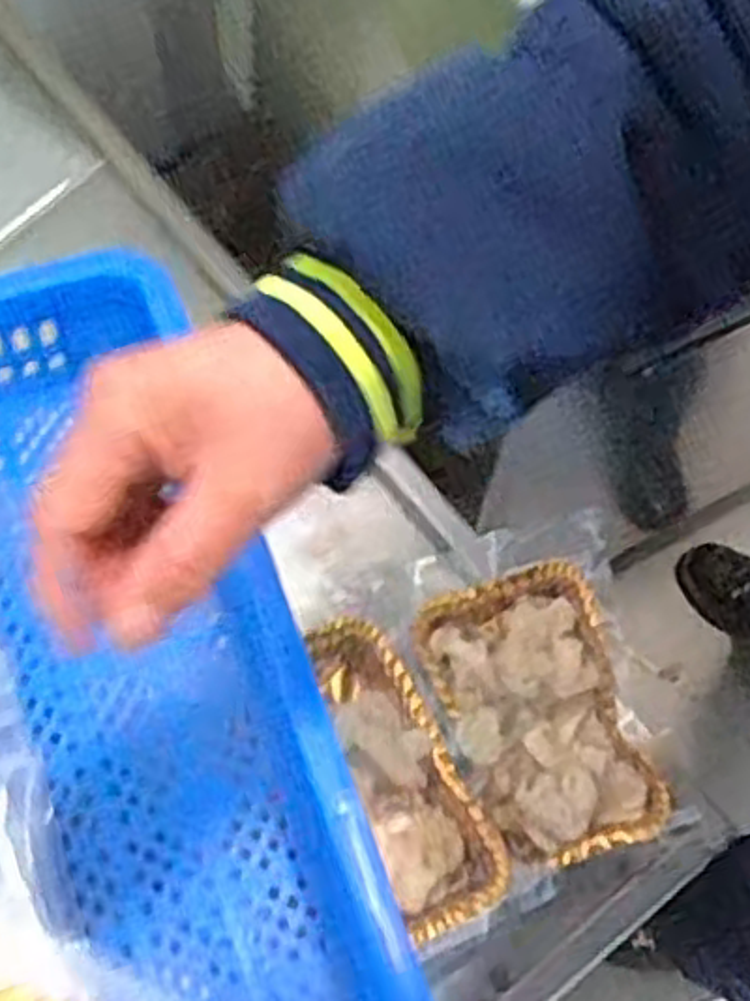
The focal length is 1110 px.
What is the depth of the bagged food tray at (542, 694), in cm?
71.4
